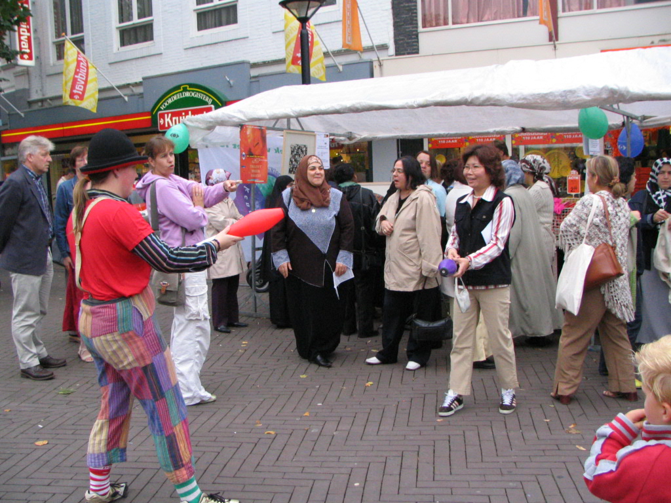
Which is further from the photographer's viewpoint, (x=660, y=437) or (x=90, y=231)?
(x=90, y=231)

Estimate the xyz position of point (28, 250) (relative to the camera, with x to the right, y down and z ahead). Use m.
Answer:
(-2.75, -0.01, 5.96)

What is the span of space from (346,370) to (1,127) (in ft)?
52.2

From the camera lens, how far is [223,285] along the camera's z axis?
25.4 ft

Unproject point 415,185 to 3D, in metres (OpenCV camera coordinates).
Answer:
(0.70, -0.58, 5.85)

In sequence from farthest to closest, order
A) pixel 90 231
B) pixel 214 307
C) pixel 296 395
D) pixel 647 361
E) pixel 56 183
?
1. pixel 56 183
2. pixel 214 307
3. pixel 296 395
4. pixel 90 231
5. pixel 647 361

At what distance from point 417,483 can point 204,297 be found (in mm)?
2109

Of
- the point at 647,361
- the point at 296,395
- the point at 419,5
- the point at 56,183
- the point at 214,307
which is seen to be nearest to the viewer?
the point at 647,361

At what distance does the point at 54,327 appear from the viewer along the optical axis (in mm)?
8352

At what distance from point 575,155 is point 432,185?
562 cm

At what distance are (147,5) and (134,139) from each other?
318cm

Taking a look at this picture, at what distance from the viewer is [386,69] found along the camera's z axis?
12.5 meters

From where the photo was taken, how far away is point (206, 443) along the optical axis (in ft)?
14.6

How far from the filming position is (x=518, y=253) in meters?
6.46

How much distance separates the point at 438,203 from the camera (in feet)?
22.7

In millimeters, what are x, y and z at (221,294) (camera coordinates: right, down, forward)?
(-1344, 505, 7824)

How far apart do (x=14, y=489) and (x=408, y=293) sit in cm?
343

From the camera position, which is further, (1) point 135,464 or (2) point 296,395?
(2) point 296,395

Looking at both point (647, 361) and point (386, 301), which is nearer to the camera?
point (647, 361)

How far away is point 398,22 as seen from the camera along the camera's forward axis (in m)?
12.6

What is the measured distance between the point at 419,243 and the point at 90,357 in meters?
3.49

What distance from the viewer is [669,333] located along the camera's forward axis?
5664 millimetres

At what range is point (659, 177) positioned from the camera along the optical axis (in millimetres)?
5469
